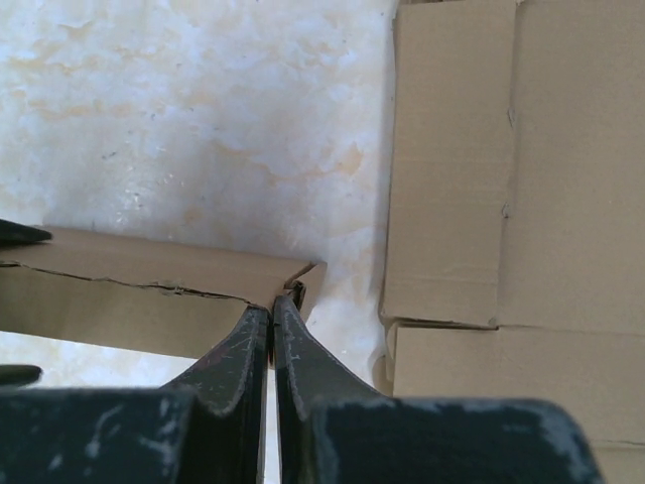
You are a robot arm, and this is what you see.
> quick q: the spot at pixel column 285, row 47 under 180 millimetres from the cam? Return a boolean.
false
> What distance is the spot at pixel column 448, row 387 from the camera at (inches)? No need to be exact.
about 10 inches
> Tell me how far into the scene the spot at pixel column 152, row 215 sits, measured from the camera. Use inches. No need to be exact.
about 12 inches
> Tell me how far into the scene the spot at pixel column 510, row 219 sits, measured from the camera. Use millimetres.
about 249 millimetres
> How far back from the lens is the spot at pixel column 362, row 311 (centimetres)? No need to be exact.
about 28 centimetres
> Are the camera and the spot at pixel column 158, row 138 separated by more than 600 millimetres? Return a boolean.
false
